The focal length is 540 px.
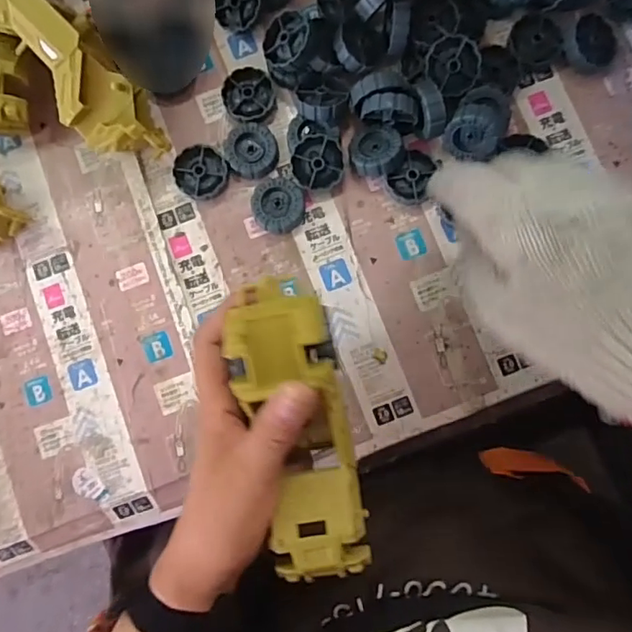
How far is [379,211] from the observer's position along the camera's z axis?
39.3cm

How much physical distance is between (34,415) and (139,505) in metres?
0.102

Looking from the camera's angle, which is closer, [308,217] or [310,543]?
[310,543]

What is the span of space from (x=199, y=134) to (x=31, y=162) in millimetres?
131

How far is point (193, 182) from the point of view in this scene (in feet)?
1.280

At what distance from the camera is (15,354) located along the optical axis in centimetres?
40.1

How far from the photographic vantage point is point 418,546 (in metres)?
0.358

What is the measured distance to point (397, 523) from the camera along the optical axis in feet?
1.219

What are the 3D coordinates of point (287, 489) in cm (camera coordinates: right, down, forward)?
(-1.6, 9.7, 30.4)

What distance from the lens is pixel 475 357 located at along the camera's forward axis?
38.4 centimetres

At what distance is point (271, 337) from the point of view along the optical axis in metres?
0.275

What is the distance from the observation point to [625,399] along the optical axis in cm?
26.6

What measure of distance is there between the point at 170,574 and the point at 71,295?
21.4 cm

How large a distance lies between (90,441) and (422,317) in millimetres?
258

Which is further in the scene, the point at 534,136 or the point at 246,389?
the point at 534,136

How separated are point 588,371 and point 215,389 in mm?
197

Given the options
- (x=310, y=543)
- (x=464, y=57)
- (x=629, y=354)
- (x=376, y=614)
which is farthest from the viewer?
(x=464, y=57)

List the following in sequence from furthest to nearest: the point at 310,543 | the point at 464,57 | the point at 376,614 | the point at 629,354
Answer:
the point at 464,57, the point at 376,614, the point at 310,543, the point at 629,354

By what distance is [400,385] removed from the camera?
1.259 feet

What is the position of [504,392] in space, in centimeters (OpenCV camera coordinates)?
(13.3, 5.4, 38.1)

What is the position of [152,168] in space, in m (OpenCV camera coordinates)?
(-0.122, -0.110, 0.401)

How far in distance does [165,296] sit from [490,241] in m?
0.233
